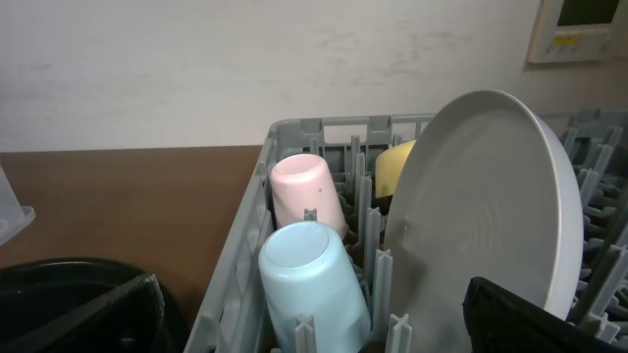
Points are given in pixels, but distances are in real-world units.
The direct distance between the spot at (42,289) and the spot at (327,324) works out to 31.1cm.
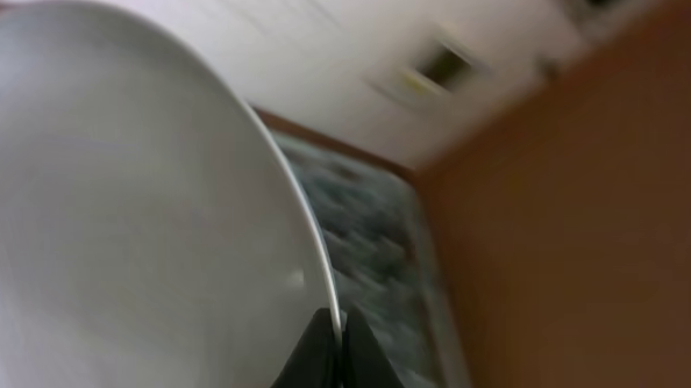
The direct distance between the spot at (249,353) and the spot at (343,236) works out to 39.8cm.
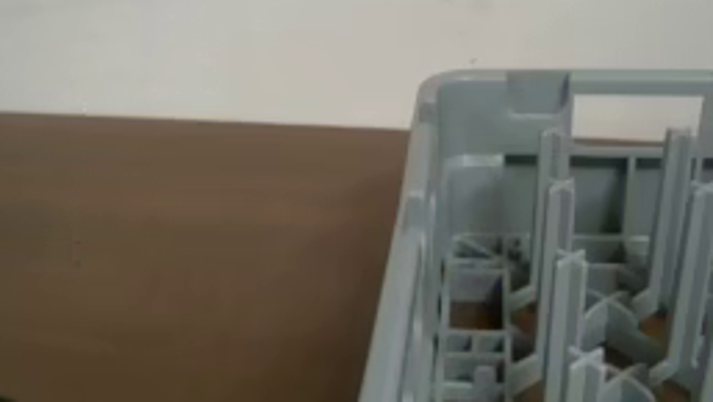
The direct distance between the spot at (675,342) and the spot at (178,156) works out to 36.2cm.
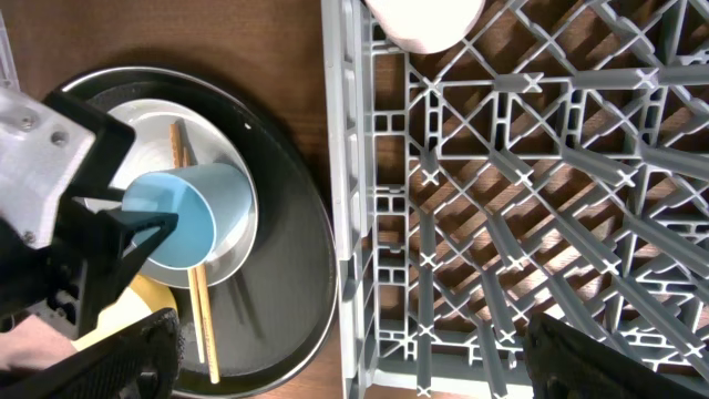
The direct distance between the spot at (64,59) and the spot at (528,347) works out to 45.3cm.
